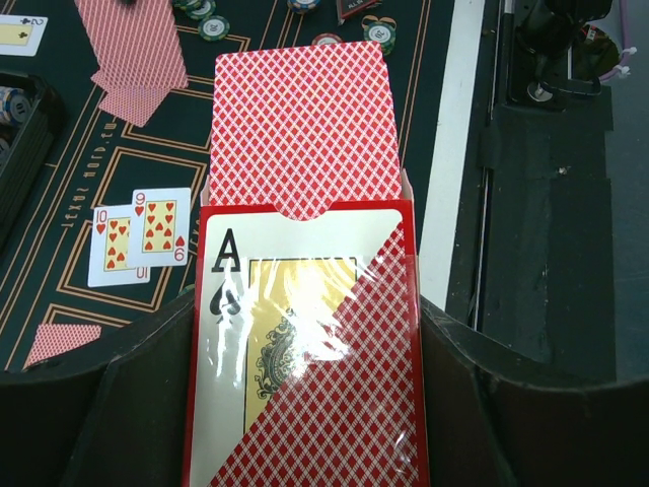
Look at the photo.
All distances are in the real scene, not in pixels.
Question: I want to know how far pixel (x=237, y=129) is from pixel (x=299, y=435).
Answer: 9.9 centimeters

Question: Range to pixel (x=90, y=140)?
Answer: 45.1 centimeters

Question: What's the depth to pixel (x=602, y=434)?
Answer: 4.2 centimeters

